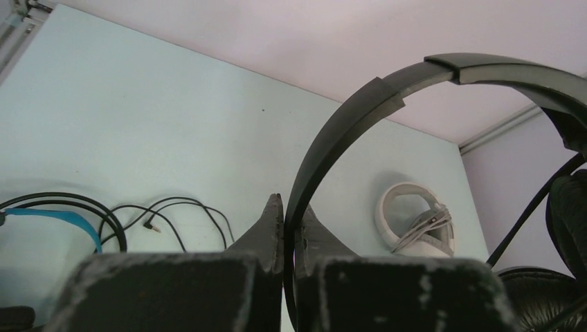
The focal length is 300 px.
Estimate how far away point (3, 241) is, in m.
0.39
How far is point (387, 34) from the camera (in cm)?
62.8
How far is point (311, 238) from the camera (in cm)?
9.0
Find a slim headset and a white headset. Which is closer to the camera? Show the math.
Slim headset: pixel (553, 88), depth ~ 8.9 cm
White headset: pixel (426, 241), depth ~ 60.9 cm
Depths: 8.9 < 60.9
Closer: slim headset
